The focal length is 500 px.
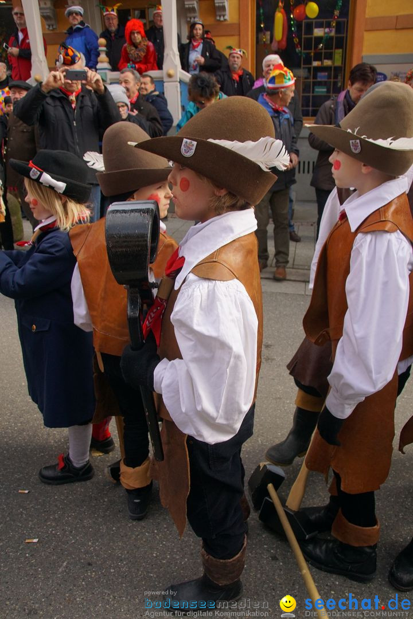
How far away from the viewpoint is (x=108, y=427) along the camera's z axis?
2963 millimetres

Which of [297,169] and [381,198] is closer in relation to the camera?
[381,198]

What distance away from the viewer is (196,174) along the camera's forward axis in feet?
4.99

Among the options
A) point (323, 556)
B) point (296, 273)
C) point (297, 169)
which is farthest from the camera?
point (297, 169)

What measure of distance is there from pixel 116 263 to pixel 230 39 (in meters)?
10.2

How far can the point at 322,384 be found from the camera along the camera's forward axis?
91.4 inches

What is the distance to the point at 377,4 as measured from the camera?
9.27 m

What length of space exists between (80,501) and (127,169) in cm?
160

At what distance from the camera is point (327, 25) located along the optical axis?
984 centimetres

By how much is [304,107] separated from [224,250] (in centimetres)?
1013

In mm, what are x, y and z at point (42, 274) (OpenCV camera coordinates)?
(-710, -150, 2166)

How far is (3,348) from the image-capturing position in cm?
407

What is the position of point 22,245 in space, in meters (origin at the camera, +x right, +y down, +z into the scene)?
(-2.30, -0.80, 6.27)

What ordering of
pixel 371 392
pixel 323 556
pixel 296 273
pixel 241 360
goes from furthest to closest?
pixel 296 273 → pixel 323 556 → pixel 371 392 → pixel 241 360

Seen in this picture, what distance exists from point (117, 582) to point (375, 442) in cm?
117

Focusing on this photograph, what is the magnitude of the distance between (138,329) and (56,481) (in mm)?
1441

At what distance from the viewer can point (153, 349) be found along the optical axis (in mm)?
1607

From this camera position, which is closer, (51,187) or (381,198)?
(381,198)

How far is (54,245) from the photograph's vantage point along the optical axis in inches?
85.8

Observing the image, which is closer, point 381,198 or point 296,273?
point 381,198

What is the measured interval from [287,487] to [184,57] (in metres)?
9.03

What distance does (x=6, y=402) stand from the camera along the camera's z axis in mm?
3303

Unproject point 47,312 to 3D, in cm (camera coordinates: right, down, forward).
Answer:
(-73, 1, 230)
